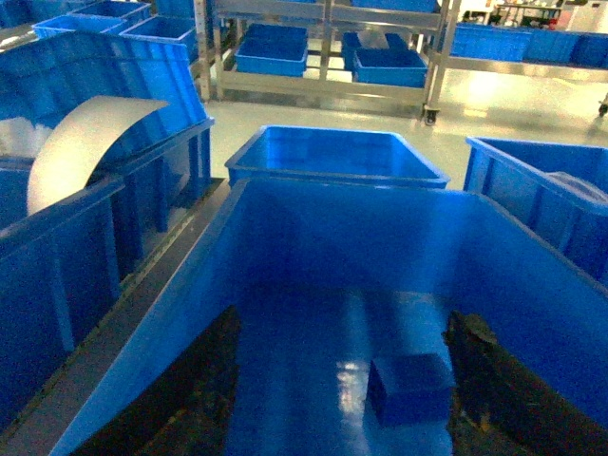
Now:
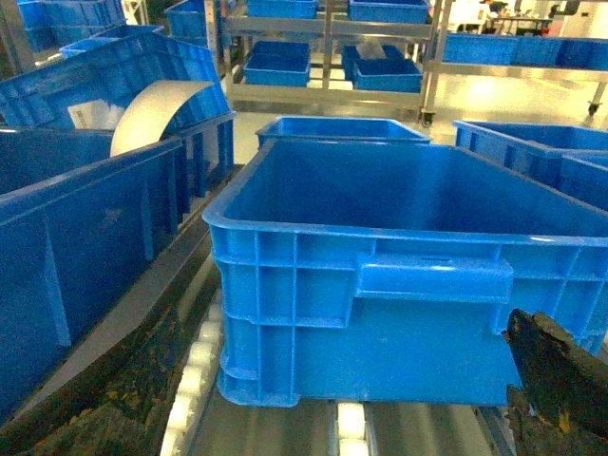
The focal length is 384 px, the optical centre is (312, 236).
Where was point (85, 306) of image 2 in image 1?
out of view
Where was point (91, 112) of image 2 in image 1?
[10, 133]
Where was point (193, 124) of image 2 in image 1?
[148, 149]
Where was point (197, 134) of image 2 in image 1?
[152, 161]
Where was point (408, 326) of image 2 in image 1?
out of view
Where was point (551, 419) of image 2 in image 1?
on the gripper
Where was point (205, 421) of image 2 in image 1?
out of view
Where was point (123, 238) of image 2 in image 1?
[15, 345]
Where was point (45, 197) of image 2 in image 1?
out of view
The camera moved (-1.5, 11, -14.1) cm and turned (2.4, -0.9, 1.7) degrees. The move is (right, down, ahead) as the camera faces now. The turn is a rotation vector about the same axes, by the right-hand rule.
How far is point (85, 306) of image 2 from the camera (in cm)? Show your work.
In image 1: out of view, so can't triangulate
Depth ≈ 38.5 cm
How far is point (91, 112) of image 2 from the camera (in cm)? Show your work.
In image 1: (10, 133)
Lens distortion: small
With the camera's turn undone = (10, 133) rotated by (-2.4, 0.9, -1.7) degrees = (20, 160)
Shift in x = 20 − 91 = -71 px
Pixels from centre = 20 − 312 = -292 px
Depth = (focal length × move right − pixels from centre × move ahead) / shift = (384 × (-1.5) − (-292) × (-14.1)) / (-71) = (-576 − 4117.2) / (-71) = -4693.2 / (-71) = 66.1 cm
